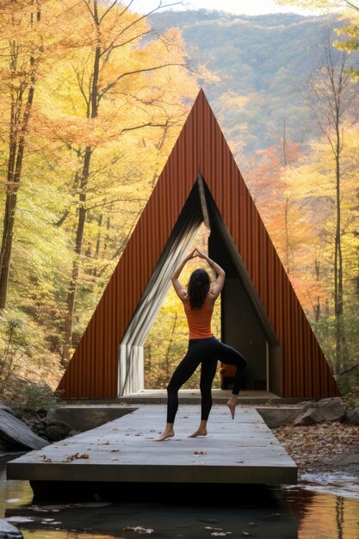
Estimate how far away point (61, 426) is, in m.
11.398
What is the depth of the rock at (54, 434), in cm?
1116.4
